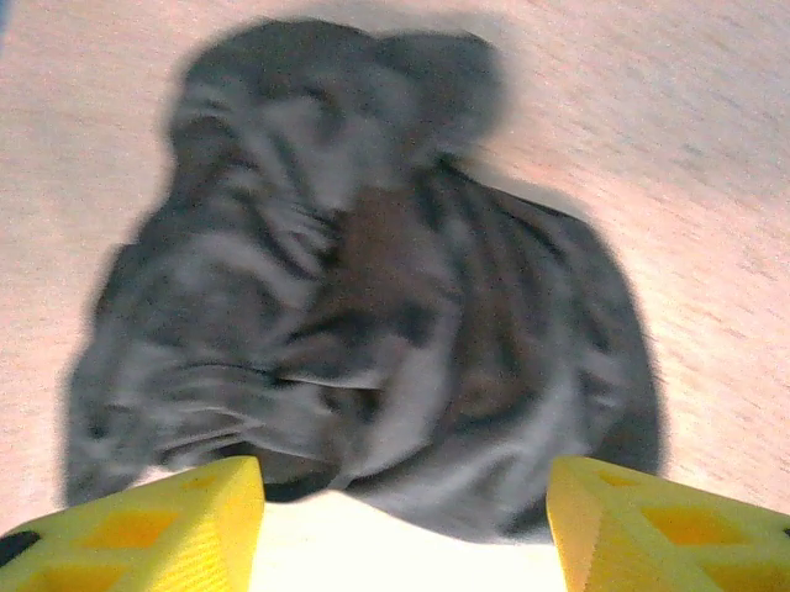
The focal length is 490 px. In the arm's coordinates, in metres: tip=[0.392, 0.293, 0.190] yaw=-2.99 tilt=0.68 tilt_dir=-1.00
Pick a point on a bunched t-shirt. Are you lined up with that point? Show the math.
Bunched t-shirt: at (370, 308)
Going straight down, the gripper lands at: (497, 418)
Gap right in the picture ≈ -0.063 m
Gap up in the picture ≈ 0.054 m
Picture right, in the arm's axes = (cos(yaw), sin(yaw)) = (cos(-2.99), sin(-2.99)) = (-0.989, -0.151)
Picture up, in the arm's axes = (-sin(yaw), cos(yaw)) = (0.151, -0.989)
Move = gap right × picture right + gap up × picture up = -0.063 × (-0.989, -0.151) + 0.054 × (0.151, -0.989) = (0.070, -0.044) m
New position = tip + move = (0.392, 0.293) + (0.070, -0.044) = (0.462, 0.249) m
Distance to move = √(0.070² + (-0.044)²) = 0.083 m
Lined up (within 0.02 m)? 0.083 ≥ 0.02, so no
